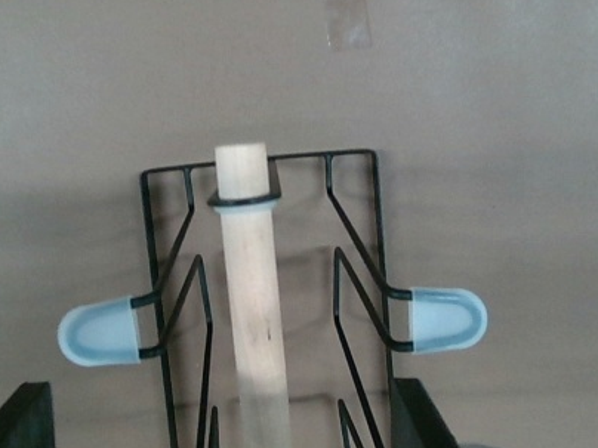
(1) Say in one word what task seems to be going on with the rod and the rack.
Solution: Insertion
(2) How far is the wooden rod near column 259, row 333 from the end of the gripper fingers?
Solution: 2.5 centimeters
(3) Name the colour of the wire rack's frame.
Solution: black
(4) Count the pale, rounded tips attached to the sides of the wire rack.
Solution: two
